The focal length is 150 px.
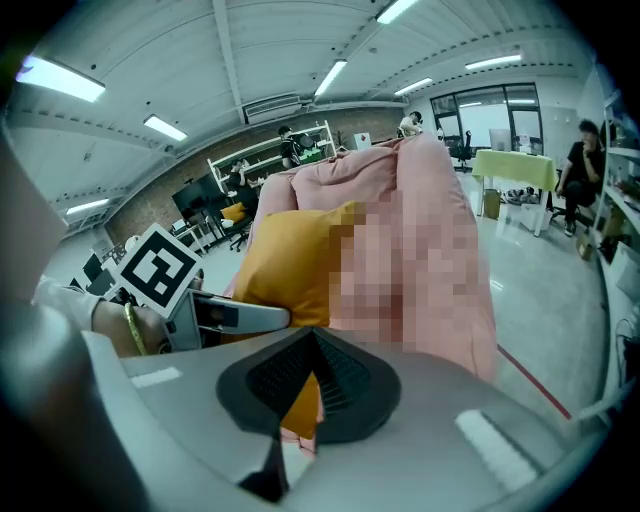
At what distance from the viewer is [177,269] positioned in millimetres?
103

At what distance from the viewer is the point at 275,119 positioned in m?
3.111

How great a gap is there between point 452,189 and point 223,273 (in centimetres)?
253.3

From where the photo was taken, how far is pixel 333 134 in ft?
11.683

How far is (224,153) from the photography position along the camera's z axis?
313.1cm

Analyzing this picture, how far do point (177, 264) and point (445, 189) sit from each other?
449mm

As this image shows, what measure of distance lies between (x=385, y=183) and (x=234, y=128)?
4.641 m

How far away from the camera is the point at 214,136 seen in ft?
9.423

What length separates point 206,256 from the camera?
10.233ft

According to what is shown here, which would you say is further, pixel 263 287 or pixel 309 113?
pixel 309 113

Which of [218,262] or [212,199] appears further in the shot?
[212,199]

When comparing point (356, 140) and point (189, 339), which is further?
point (356, 140)

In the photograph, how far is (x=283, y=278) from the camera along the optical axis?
6.86 inches

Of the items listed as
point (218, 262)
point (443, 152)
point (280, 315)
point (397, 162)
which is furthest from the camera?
point (218, 262)

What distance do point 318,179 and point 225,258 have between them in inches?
107.13

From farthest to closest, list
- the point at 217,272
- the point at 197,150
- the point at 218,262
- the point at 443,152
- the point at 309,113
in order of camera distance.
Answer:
1. the point at 309,113
2. the point at 197,150
3. the point at 218,262
4. the point at 217,272
5. the point at 443,152

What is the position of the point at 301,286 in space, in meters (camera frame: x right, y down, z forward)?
(-0.020, 0.039, 0.178)

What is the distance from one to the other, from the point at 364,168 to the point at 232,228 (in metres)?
2.816

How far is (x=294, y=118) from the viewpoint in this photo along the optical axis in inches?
127.86

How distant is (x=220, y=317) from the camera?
0.128 m

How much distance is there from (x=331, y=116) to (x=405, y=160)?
4.755 metres

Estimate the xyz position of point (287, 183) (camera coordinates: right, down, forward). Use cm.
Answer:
(-12.0, -27.3, 54.9)

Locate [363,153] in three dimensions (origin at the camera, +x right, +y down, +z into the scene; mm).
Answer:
(138, -305, 401)
